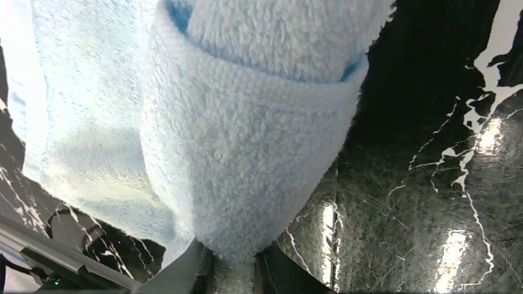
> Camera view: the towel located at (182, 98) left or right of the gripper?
Left
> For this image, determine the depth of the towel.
3.6 inches
